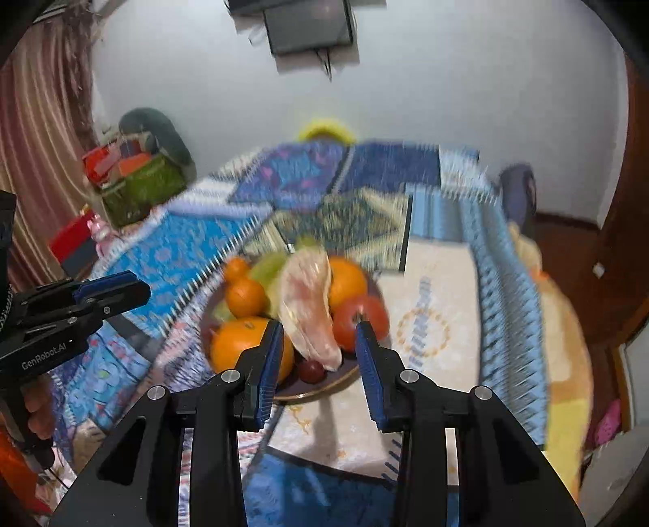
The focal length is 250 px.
### longest dimension the peeled pomelo segment at pixel column 305, row 280
Give it in centimeters. A rough figure will do. Format: JSON
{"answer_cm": 10}

### Give me the width of the peeled pomelo segment at pixel column 305, row 280, please. Give it in centimeters. A rough figure will do. Format: JSON
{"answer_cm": 4}

### I want to know how far the red tomato at pixel column 361, row 308 is from the camera. Give it in centimeters. A rough figure will do. Format: JSON
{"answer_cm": 19}

### How far off is the brown plate at pixel column 294, row 388 from the red tomato at pixel column 361, row 308 (centimeters)? A rough figure will do. Format: JSON
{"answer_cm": 9}

